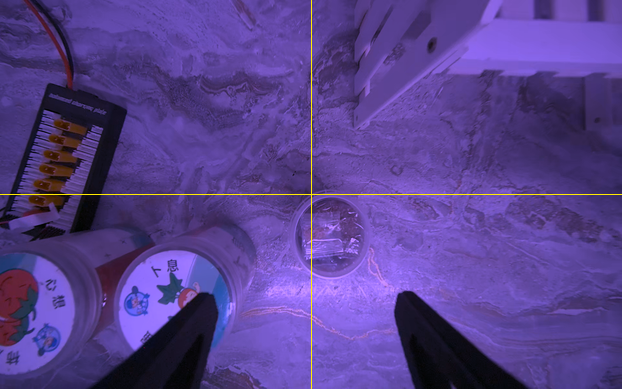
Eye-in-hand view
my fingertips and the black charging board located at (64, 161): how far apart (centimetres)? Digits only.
26.9
